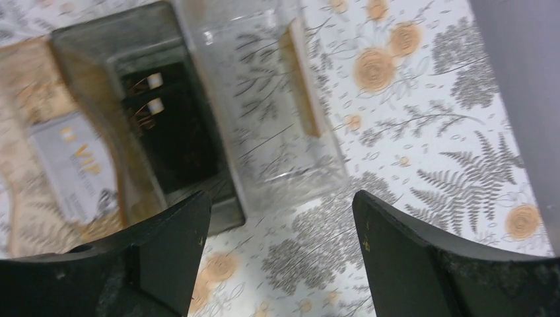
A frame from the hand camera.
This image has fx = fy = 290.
Taking depth into account, what's the distance between pixel (107, 172) and pixel (442, 192)? Reply in plain English. Approximately 323 mm.
Where along the depth axis is pixel (107, 172), counting from the camera? Reply in plain English. Pixel (107, 172) sits about 245 mm away.
Going by depth from the camera, is pixel (290, 108) the nearer one relative to pixel (474, 256)? Return a boolean. false
Camera distance of pixel (97, 304)? Reply in plain English. I'd say 61 mm.
So how far away from us is pixel (79, 252) in this picture? Reply in plain English. Pixel (79, 252) sits about 69 mm away.
What's the as-the-crow-flies distance from pixel (474, 256) to pixel (501, 154)? Reply in plain English. Looks like 305 mm.
If you stretched a string from pixel (290, 108) straight to pixel (97, 304), how long would it be? Reply in plain English. Around 223 mm, point to point.
